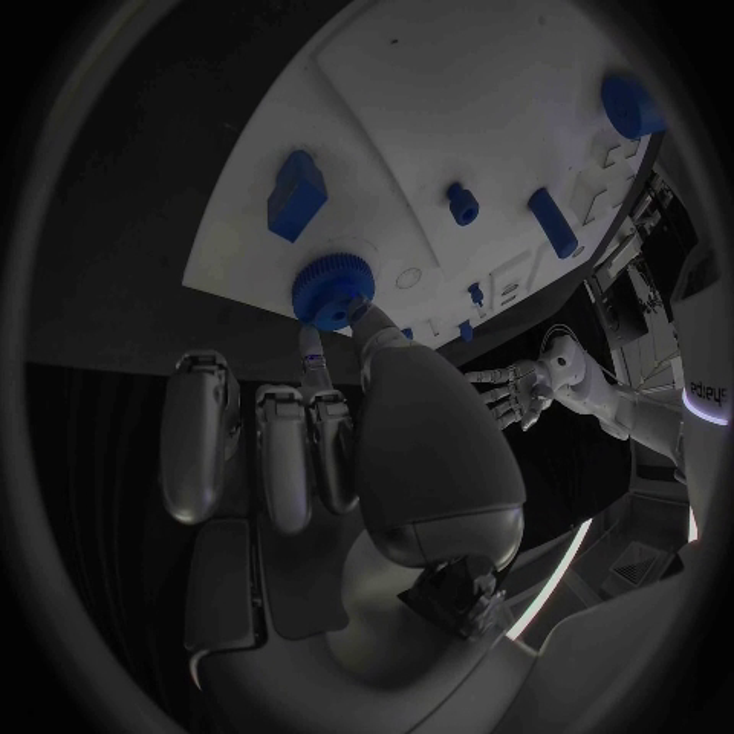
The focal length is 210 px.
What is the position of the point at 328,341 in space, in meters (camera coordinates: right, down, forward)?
(-0.039, -0.023, 0.234)

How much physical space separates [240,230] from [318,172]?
1.92 inches

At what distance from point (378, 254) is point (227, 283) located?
102 mm

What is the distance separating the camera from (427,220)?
3.95 inches

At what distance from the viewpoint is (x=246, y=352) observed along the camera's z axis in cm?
19.5

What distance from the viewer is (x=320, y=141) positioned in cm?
6.4

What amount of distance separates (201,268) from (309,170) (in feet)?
0.265

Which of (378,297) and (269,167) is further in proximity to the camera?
(378,297)

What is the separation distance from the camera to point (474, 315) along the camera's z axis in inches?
11.58

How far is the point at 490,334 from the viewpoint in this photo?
0.439m

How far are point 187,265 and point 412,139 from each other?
12.6 cm

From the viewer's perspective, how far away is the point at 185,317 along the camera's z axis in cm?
12.2

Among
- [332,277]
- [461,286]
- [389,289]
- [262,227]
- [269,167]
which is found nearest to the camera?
[269,167]

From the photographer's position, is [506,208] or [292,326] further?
[292,326]

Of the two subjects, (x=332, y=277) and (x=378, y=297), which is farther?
(x=378, y=297)

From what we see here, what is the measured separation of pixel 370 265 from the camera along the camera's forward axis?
0.141m

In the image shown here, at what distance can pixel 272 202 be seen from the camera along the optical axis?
0.219 ft

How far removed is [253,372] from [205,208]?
0.185 metres

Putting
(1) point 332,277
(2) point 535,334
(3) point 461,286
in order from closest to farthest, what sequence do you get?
(1) point 332,277
(3) point 461,286
(2) point 535,334

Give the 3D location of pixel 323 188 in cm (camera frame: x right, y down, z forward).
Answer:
(-1.4, -5.2, 6.4)

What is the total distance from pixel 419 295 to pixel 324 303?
111 millimetres

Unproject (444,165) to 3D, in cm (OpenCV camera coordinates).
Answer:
(3.8, -7.4, 7.2)

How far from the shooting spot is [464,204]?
0.259ft
